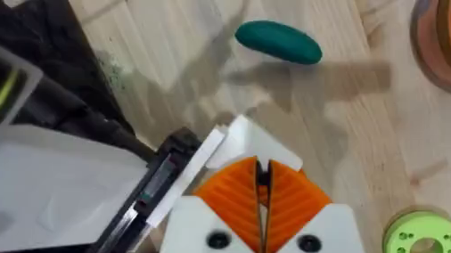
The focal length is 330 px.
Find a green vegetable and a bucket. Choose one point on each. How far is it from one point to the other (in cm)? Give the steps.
Green vegetable: at (267, 36), depth: about 32.5 cm
Bucket: at (444, 67), depth: about 28.7 cm
Offset in the image plane: about 16.0 cm
Depth offset = 32.5 - 28.7 = 3.8 cm
Straight-line distance = sqrt(offset in the image plane^2 + depth offset^2) = sqrt(16.0^2 + 3.8^2) = 16.4 cm
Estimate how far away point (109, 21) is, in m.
0.364
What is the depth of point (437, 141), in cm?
36.2
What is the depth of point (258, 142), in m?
0.205
